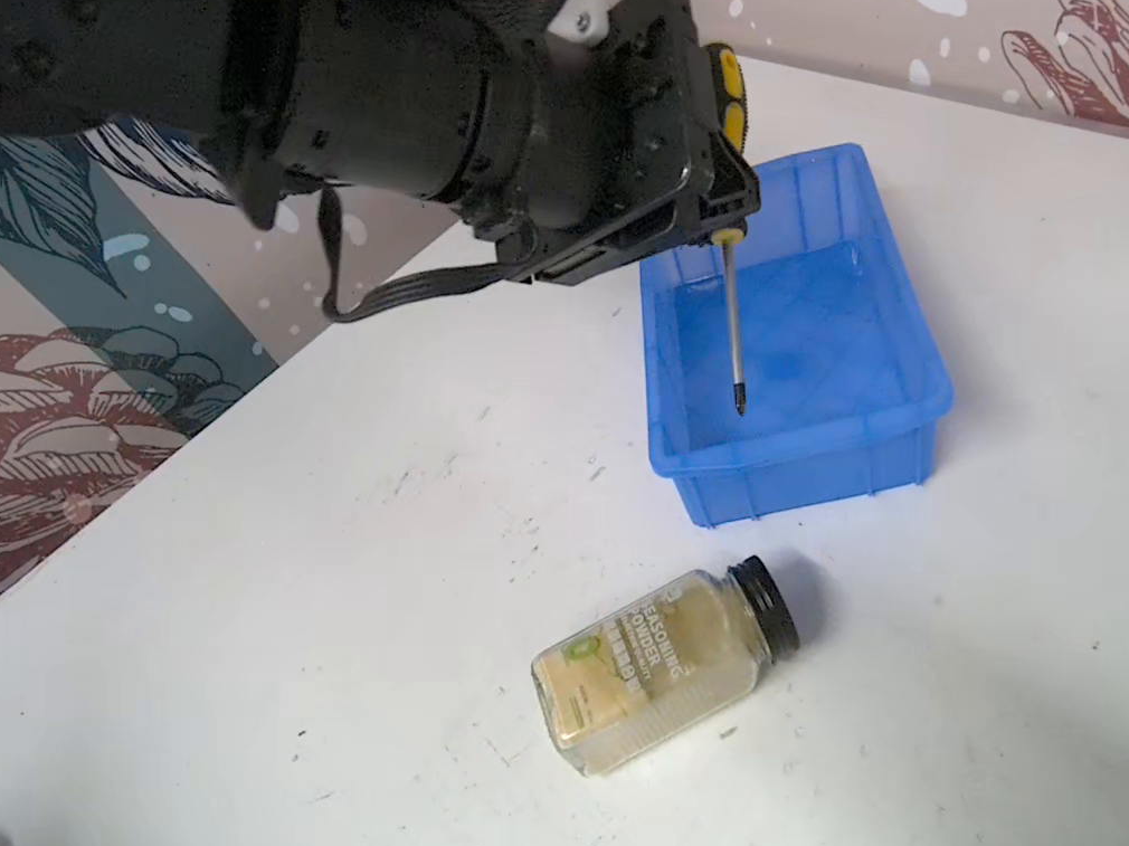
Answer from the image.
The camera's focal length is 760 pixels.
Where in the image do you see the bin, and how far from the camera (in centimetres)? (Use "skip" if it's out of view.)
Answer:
column 809, row 474, 34.8 cm
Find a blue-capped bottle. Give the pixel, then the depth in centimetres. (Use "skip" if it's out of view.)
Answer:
skip
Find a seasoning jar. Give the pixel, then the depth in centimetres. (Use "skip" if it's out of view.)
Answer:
column 664, row 675, 29.7 cm
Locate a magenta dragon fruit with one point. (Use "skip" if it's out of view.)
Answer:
skip
